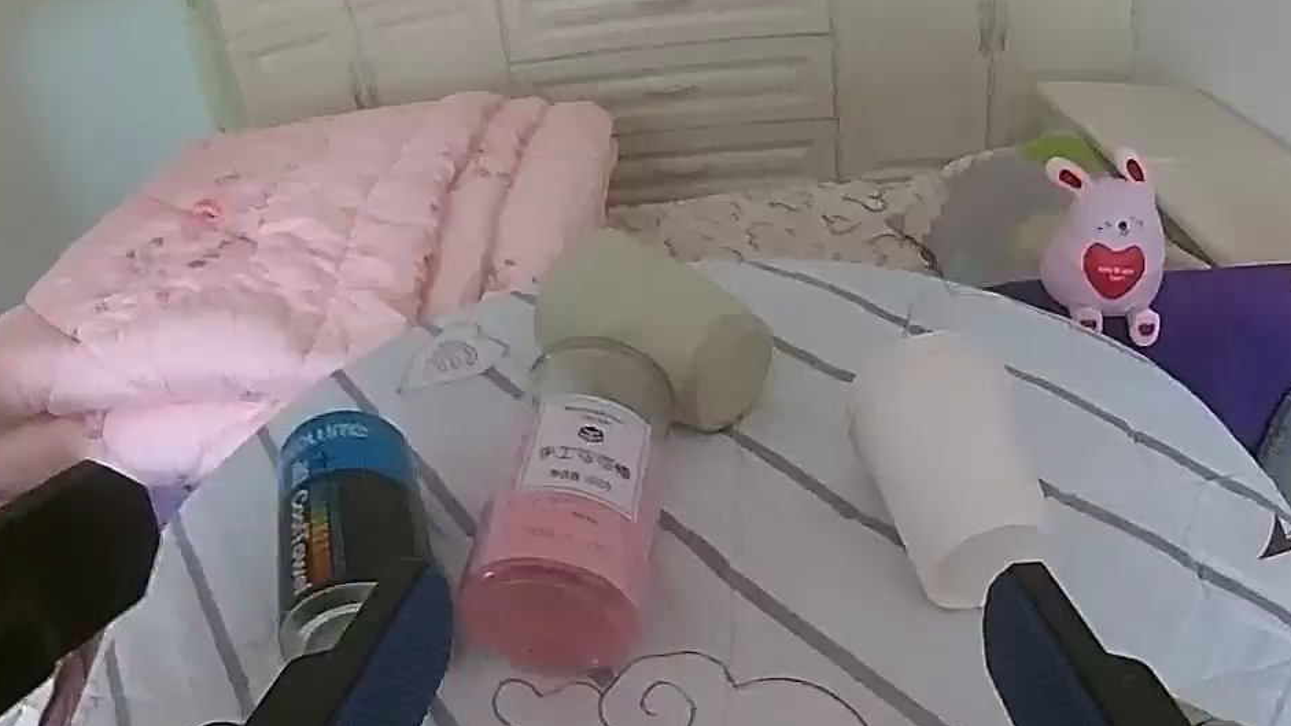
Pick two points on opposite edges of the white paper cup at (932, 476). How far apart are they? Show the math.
Real size ≈ 5.5 cm
Edge pixels: (884, 500), (1017, 437)
Size in the image = sqrt((1017 - 884)^2 + (500 - 437)^2) = 147 px
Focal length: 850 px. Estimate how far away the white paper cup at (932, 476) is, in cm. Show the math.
Distance = focal length * real size / size in the image = 850 * 5.5 / 147 = 31.8 cm
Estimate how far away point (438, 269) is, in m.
1.039
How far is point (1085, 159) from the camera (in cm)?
128.9
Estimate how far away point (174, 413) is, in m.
0.876
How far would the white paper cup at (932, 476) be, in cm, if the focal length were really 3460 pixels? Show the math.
Distance = focal length * real size / size in the image = 3460 * 5.5 / 147 = 129.5 cm
